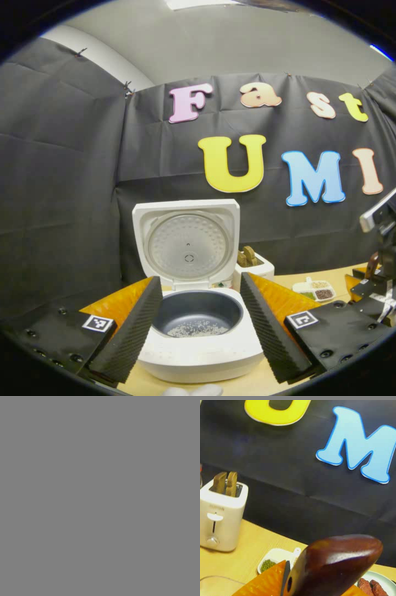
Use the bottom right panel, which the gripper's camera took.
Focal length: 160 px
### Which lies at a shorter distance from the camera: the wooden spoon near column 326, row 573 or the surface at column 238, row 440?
wooden spoon near column 326, row 573

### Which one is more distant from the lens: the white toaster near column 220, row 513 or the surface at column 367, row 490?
surface at column 367, row 490

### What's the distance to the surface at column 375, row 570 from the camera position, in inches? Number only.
19.3

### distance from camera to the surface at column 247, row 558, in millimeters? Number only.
390

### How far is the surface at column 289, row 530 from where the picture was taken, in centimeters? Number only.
69.2

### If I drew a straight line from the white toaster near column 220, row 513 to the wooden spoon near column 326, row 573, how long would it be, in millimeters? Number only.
332

